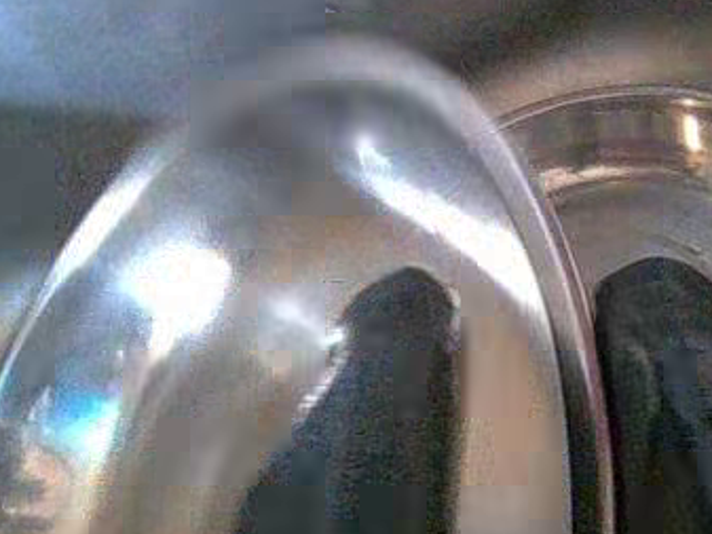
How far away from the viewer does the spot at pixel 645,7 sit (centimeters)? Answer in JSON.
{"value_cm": 30.1}
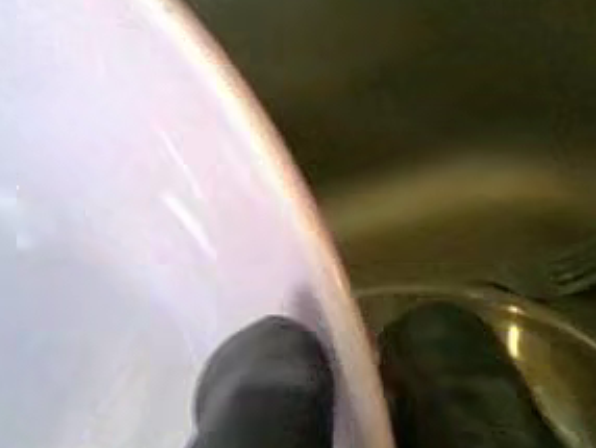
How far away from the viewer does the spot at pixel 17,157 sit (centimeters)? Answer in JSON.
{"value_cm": 11.7}
